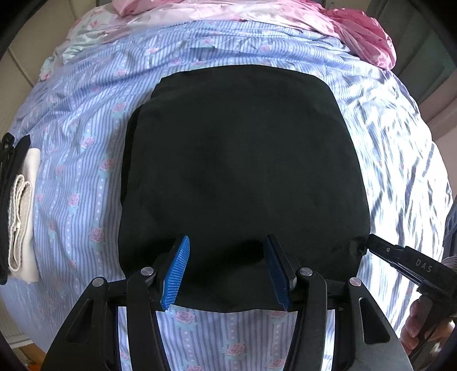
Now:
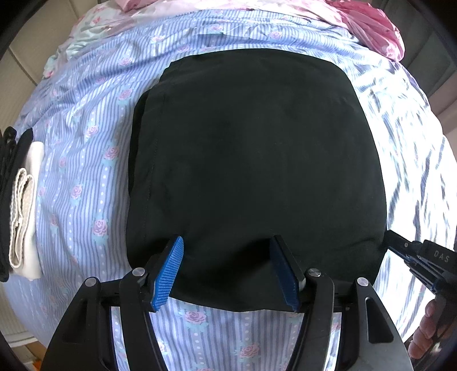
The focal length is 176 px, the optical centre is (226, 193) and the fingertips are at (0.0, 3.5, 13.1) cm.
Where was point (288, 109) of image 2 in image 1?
[271, 122]
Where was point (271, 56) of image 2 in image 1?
[258, 72]
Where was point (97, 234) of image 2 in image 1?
[95, 240]
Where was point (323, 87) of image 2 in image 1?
[306, 101]
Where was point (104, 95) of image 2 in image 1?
[99, 106]
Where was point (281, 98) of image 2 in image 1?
[265, 112]
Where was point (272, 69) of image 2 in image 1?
[258, 84]
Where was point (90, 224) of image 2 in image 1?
[87, 231]
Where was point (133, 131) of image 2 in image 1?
[126, 144]
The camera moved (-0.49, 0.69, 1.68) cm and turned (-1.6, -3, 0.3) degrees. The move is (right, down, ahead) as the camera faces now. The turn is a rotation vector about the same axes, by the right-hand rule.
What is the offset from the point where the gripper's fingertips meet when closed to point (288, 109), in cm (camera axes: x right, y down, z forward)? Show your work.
Same point in image 1: (271, 122)
Lens distortion: too large to triangulate
Depth by eye ~ 13.7 cm
Right of the camera ~ 5.5 cm
Down from the camera ~ -7.6 cm
From the fingertips = (right, down, depth) - fingertips = (5.5, -7.6, 13.7) - (0.0, 3.5, 13.1) = (5.5, -11.1, 0.6) cm
Is that point where the fingertips would close? no
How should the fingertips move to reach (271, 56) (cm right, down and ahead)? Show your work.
Same point in image 1: (258, 72)
Lens distortion: too large to triangulate
Depth by eye ~ 14.9 cm
Right of the camera ~ 5.2 cm
Down from the camera ~ -15.6 cm
From the fingertips = (right, down, depth) - fingertips = (5.2, -15.6, 14.9) - (0.0, 3.5, 13.1) = (5.2, -19.1, 1.8) cm
Is that point where the fingertips would close? no
